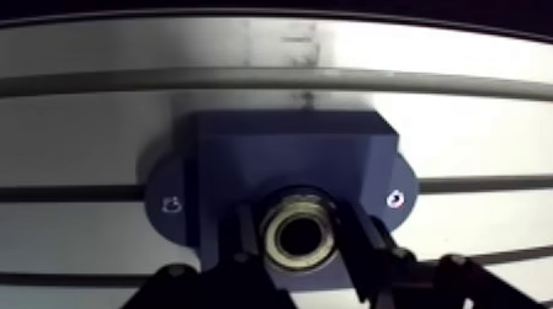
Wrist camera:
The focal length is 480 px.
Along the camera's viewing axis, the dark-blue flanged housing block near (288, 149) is seventeen centimetres out.
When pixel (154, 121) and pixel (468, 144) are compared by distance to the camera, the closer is pixel (154, 121).
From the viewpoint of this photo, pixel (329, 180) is eighteen centimetres away.
